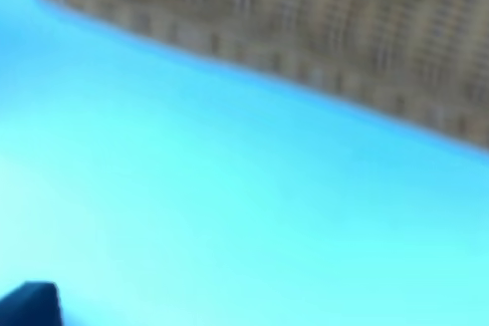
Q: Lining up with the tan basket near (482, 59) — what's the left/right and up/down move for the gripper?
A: 0.096 m to the right, 0.004 m up
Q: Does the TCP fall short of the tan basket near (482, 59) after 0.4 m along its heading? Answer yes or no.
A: no
